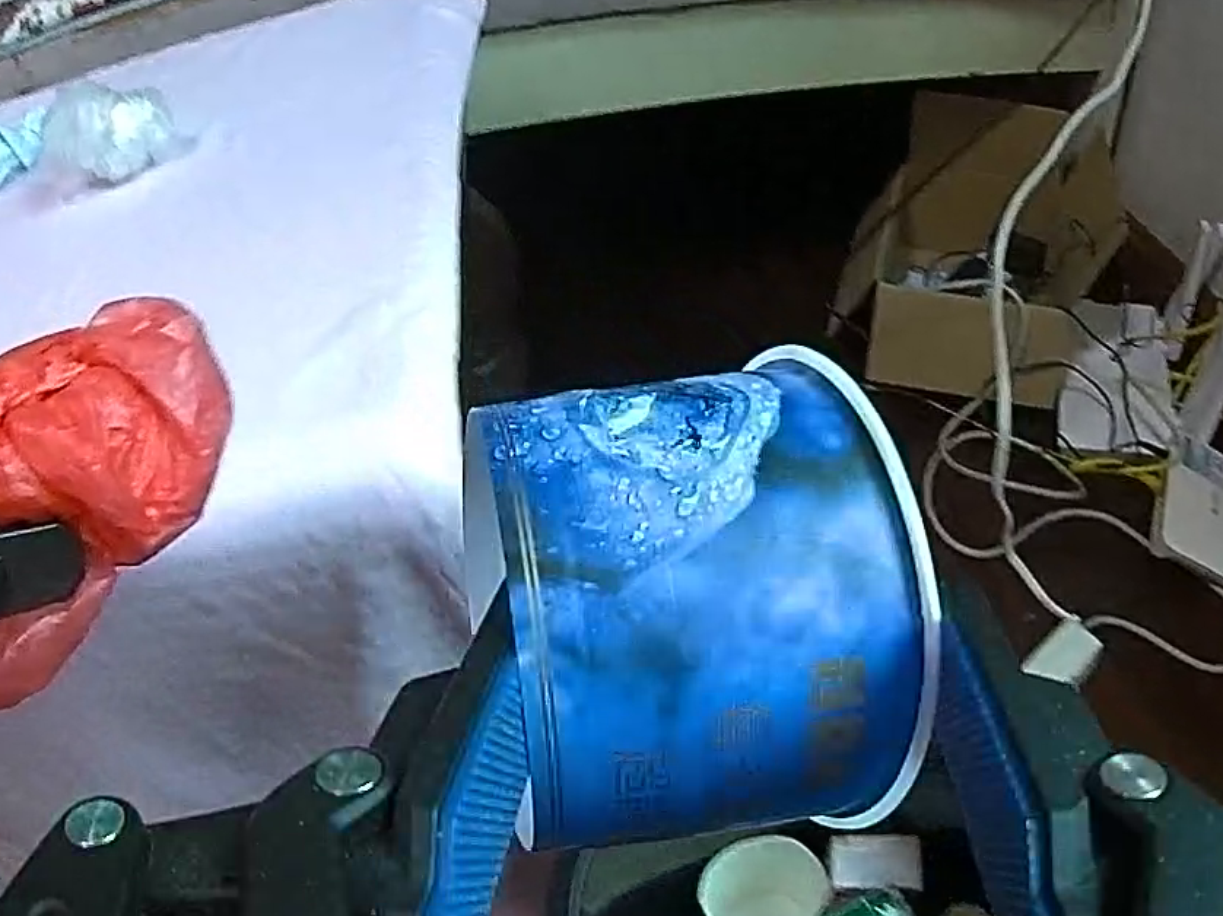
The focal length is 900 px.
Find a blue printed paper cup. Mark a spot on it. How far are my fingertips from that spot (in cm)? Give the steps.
Where the fingertips would meet: pixel (743, 615), depth ~ 12.9 cm
Blue printed paper cup: pixel (721, 576), depth ~ 10.5 cm
Forward = object depth - fingertip depth = 10.5 - 12.9 = -2.4 cm
Right of the fingertips ~ -0.3 cm
Down from the fingertips ~ -1.2 cm
Straight-line distance = sqrt(forward**2 + right**2 + down**2) = sqrt((-2.4)**2 + (-0.3)**2 + (-1.2)**2) = 2.7 cm
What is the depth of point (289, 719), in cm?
29.1
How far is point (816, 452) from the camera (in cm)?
11.5
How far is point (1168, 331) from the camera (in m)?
0.918
